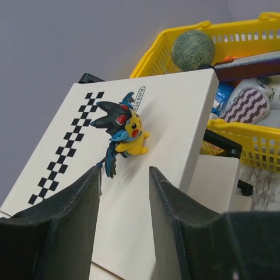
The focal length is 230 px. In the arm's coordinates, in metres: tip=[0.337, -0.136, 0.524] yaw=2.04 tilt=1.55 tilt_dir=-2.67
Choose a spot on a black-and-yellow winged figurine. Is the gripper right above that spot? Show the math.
Black-and-yellow winged figurine: at (127, 131)
Going straight down, the gripper lands at: (166, 209)
Offset right in the picture ≈ -0.015 m
Offset up in the picture ≈ 0.064 m
Picture right, in the arm's axes = (cos(yaw), sin(yaw)) = (cos(2.04), sin(2.04)) = (-0.452, 0.892)
Picture up, in the arm's axes = (-sin(yaw), cos(yaw)) = (-0.892, -0.452)
Move = offset right × picture right + offset up × picture up = -0.015 × (-0.452, 0.892) + 0.064 × (-0.892, -0.452) = (-0.050, -0.042) m
Goal = tip + move = (0.337, -0.136) + (-0.050, -0.042) = (0.287, -0.178) m
Length of the move = √((-0.050)² + (-0.042)²) = 0.065 m
Lined up (within 0.02 m)? 0.065 ≥ 0.02, so no
